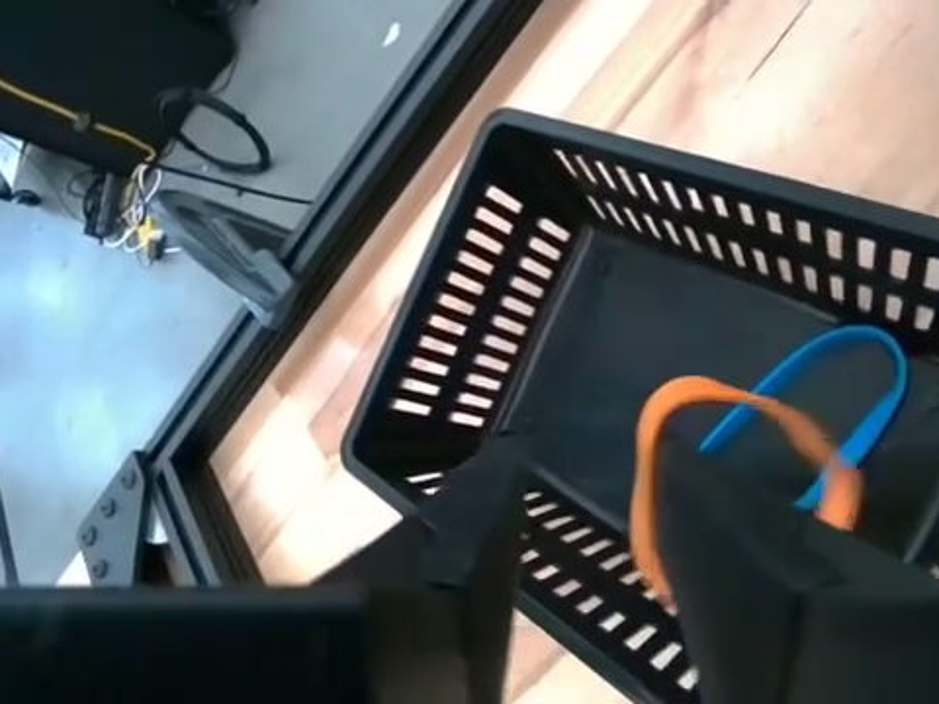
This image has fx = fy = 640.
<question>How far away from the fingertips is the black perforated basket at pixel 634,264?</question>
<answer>I estimate 113 mm.</answer>
